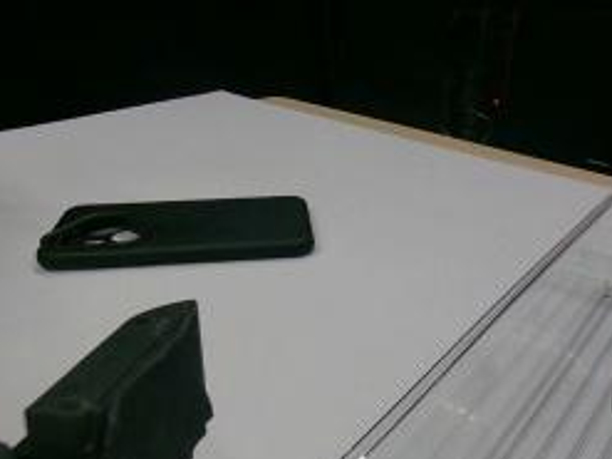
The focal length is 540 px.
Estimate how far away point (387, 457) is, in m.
0.12
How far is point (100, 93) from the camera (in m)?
1.28
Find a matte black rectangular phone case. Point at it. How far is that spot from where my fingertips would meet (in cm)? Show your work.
Where the fingertips would meet: at (405, 328), depth ≈ 11.2 cm
Matte black rectangular phone case: at (122, 234), depth ≈ 34.5 cm
Forward = object depth - fingertip depth = 34.5 - 11.2 = 23.3 cm
Right of the fingertips ≈ -16.3 cm
Down from the fingertips ≈ -4.7 cm
Straight-line distance = sqrt(forward^2 + right^2 + down^2) = sqrt(23.3^2 + (-16.3)^2 + (-4.7)^2) = 28.8 cm
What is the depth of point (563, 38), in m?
1.81
